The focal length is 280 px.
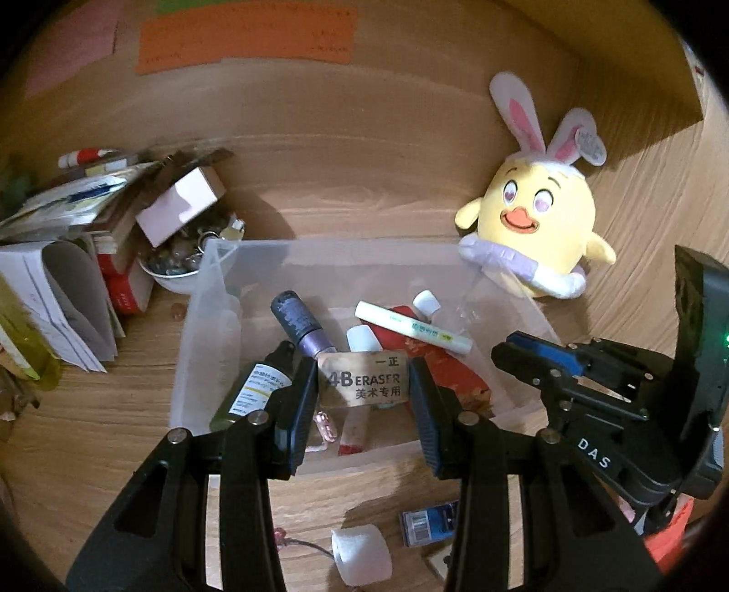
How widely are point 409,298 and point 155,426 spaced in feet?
0.845

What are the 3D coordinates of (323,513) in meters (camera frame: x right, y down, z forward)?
(-0.025, 0.140, 0.138)

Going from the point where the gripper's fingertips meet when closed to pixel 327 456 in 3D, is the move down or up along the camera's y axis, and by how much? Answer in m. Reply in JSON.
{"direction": "down", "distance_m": 0.073}

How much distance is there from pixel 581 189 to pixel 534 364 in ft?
0.772

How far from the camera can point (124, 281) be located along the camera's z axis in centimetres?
17.2

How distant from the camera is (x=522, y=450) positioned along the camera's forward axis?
6.4 centimetres

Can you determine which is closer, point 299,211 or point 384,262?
point 384,262

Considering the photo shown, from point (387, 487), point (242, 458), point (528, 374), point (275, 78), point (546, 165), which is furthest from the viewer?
point (546, 165)

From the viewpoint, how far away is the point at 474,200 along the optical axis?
1.183 ft

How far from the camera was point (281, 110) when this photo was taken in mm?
216

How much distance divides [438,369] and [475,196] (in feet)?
0.878

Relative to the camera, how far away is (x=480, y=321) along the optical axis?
273 millimetres

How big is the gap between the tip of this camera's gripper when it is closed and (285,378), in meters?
0.059

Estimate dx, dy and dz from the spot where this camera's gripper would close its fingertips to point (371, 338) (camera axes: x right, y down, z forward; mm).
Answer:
(6, 0, 94)

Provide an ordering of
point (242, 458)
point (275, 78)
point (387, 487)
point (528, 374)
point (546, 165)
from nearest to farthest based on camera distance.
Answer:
point (242, 458) < point (528, 374) < point (387, 487) < point (275, 78) < point (546, 165)

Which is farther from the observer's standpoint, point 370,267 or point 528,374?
point 370,267

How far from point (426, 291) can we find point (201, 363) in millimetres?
204

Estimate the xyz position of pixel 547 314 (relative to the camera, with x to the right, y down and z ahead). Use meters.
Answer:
(0.246, 0.026, 0.316)

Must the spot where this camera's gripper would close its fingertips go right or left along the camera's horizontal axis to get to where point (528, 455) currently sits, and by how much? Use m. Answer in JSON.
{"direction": "right", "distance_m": 0.049}

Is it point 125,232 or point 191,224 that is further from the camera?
point 191,224

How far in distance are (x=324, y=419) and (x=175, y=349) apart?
14.3 centimetres

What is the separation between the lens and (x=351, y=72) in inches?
8.06

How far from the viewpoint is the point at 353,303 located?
263mm

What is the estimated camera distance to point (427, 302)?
10.30 inches

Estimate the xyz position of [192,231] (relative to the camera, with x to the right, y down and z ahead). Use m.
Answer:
(-0.152, -0.056, 0.210)

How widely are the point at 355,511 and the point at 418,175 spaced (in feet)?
1.117

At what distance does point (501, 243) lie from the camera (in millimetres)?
282
